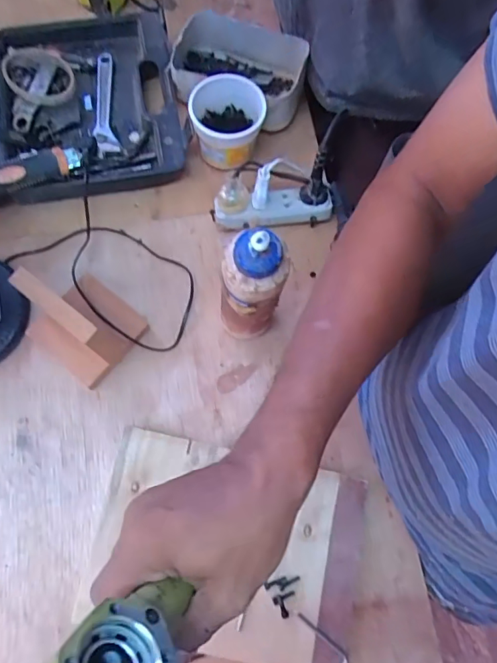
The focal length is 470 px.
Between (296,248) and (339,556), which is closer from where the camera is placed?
(339,556)

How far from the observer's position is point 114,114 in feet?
2.161

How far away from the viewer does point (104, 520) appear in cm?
50.6

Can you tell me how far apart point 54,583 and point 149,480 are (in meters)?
0.144

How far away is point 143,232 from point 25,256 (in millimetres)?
150

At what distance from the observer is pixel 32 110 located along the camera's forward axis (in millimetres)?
643

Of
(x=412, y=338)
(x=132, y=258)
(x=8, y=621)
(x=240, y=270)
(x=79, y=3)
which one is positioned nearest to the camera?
(x=412, y=338)

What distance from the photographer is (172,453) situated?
1.736 ft

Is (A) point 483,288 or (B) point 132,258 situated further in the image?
(B) point 132,258

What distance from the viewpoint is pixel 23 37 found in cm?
64.7

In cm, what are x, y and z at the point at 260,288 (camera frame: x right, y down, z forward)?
(1.1, -3.7, 41.6)

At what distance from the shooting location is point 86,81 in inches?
27.73

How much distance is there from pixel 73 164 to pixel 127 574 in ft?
1.724

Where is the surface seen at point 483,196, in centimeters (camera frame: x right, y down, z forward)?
(13.5, -7.7, 27.9)

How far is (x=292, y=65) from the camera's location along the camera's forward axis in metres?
0.691

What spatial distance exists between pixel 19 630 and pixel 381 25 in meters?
0.744

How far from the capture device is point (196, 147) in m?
0.632

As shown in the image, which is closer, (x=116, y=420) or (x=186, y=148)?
(x=116, y=420)

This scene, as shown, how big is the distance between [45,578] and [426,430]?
0.426 meters

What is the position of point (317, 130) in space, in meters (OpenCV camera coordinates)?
(0.098, -0.283, 0.684)

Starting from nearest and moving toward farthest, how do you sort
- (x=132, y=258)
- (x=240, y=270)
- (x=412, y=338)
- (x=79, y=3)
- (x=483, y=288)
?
1. (x=483, y=288)
2. (x=412, y=338)
3. (x=240, y=270)
4. (x=132, y=258)
5. (x=79, y=3)

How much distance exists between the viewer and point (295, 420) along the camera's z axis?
0.278 metres

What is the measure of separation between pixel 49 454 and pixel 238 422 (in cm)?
21.9
